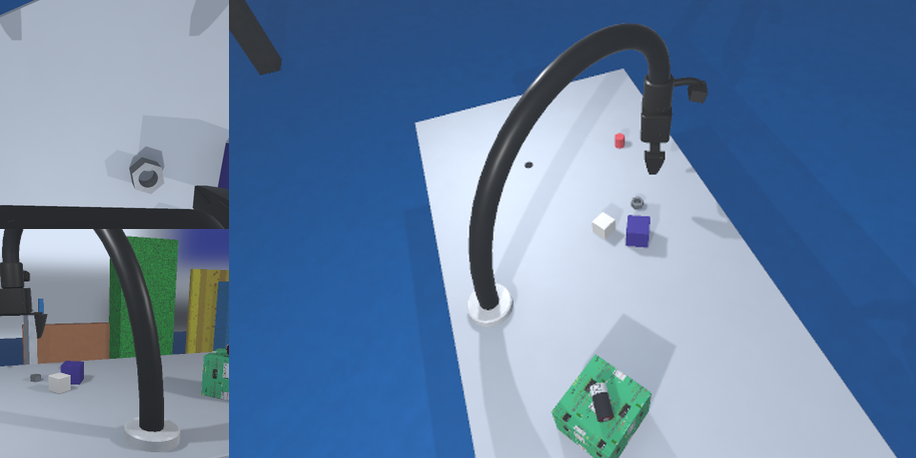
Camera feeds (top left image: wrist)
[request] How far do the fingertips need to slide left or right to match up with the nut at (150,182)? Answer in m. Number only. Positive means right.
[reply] 0.053
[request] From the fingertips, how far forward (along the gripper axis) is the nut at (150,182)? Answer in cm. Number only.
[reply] 9.8
